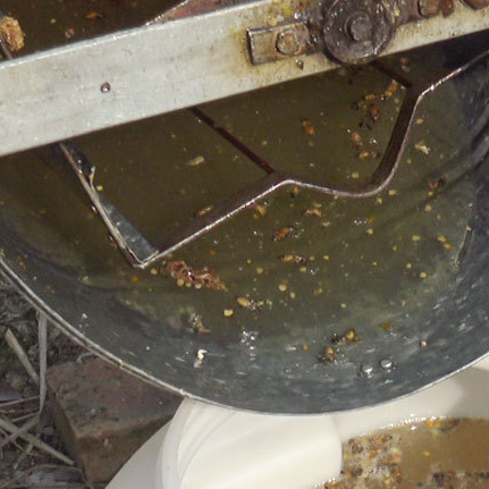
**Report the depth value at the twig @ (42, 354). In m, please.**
1.7m

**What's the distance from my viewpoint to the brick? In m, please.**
1.5m

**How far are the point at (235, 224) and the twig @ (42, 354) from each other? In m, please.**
0.6m

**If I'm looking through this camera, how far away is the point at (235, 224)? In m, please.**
1.1m

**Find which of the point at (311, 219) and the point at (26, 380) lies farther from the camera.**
The point at (26, 380)

